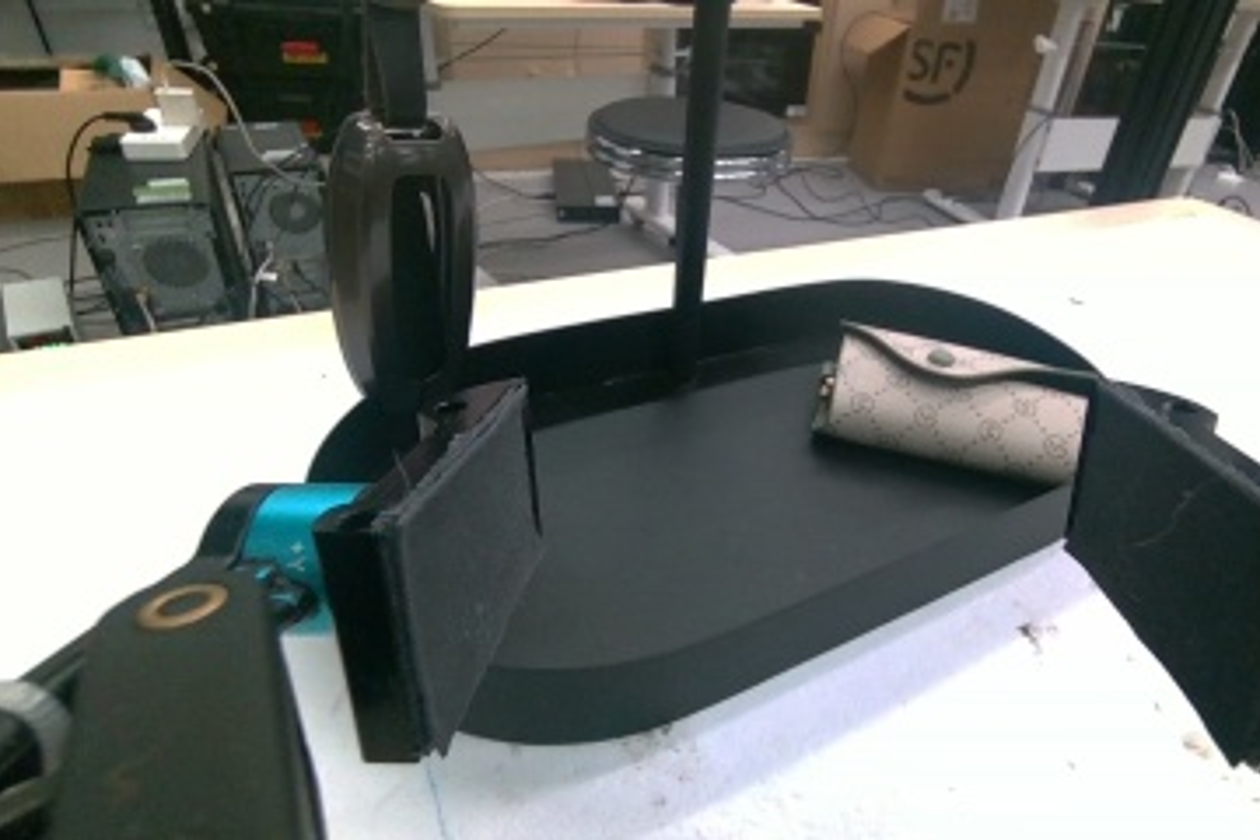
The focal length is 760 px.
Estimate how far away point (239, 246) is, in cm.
128.1
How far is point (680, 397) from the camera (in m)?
0.31
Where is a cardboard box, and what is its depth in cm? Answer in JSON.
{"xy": [939, 78], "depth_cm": 243.9}
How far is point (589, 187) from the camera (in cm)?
220.8
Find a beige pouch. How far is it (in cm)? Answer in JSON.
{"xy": [953, 400], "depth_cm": 28.6}
